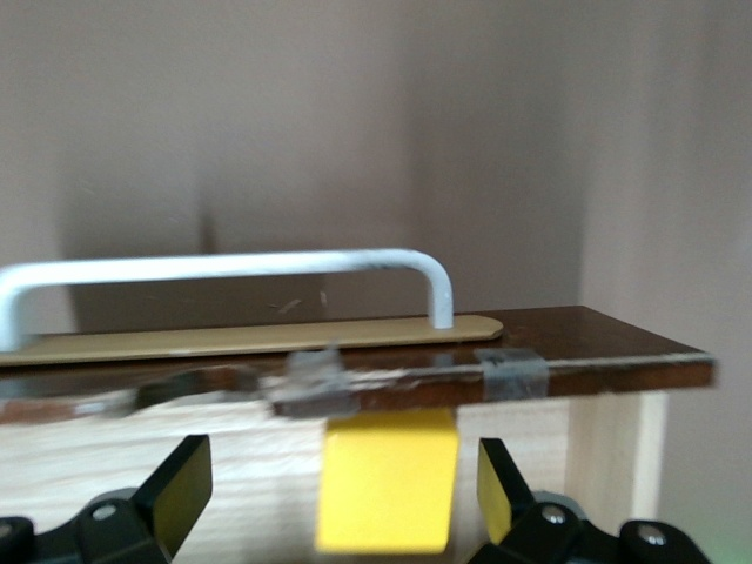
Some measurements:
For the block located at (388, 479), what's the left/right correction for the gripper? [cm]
right: 1.4

